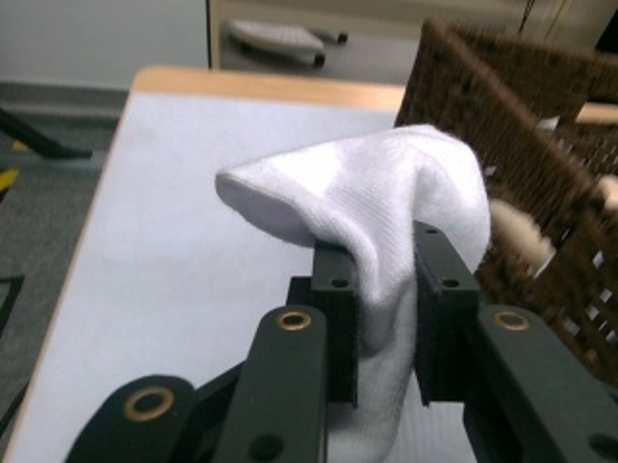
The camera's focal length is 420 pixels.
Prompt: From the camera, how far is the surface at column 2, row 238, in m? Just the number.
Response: 1.003

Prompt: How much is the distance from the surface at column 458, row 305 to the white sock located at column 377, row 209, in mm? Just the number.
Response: 29

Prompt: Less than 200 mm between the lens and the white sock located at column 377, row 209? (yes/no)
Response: Yes

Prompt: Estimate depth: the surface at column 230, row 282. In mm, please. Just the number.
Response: 247

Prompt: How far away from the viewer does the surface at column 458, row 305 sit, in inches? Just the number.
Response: 3.0

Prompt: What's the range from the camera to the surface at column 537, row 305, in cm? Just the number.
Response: 16.8

